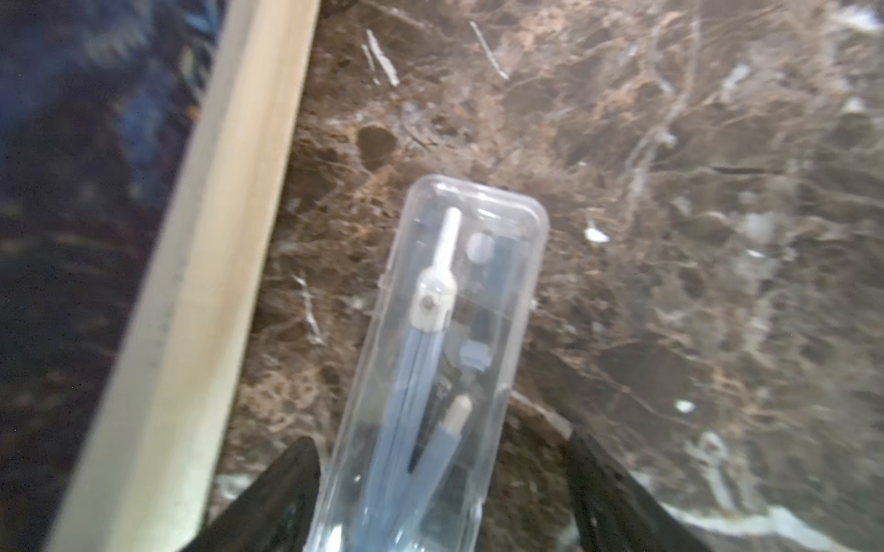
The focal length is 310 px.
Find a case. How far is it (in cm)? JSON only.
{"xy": [406, 478], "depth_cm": 9.8}
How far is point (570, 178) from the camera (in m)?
0.109
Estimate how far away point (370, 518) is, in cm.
9.7
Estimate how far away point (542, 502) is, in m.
0.096
